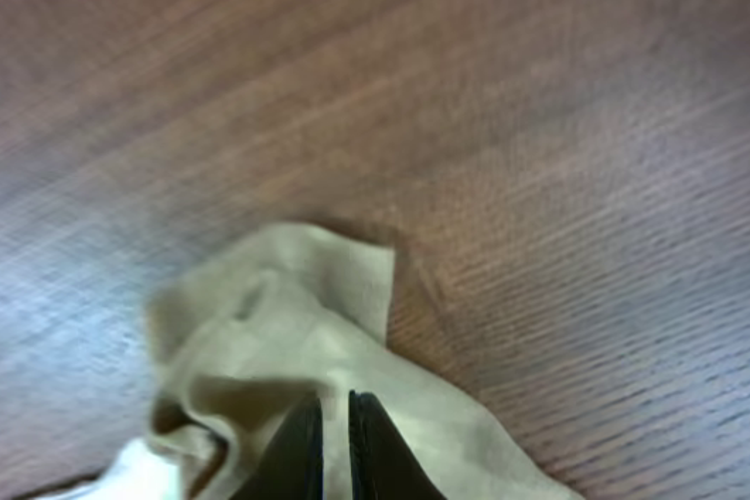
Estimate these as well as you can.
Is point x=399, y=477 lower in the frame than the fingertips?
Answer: yes
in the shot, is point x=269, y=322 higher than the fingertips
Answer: yes
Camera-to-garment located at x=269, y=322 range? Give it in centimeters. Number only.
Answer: 12.5
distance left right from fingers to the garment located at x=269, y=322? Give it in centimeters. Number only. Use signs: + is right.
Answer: -2.1
